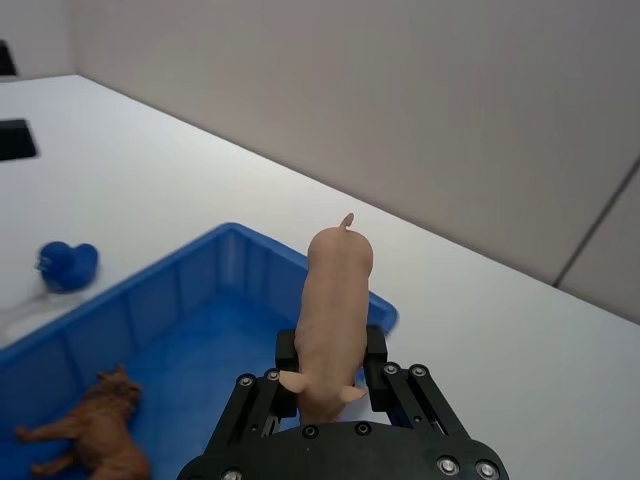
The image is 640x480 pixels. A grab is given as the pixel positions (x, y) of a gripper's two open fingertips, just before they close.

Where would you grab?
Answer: [[34, 297], [106, 245]]

